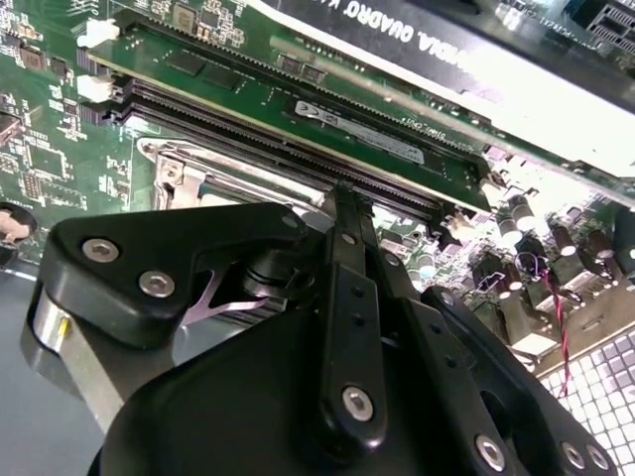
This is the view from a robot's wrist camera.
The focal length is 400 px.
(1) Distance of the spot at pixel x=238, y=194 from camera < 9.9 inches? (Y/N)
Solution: Y.
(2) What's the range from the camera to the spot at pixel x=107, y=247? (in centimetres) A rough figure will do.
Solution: 7
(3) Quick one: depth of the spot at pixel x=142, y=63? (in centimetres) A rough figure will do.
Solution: 12
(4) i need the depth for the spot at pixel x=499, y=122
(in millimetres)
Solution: 71
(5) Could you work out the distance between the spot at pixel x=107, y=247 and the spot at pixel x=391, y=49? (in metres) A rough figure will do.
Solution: 0.06
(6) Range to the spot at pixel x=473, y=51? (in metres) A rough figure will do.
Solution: 0.06
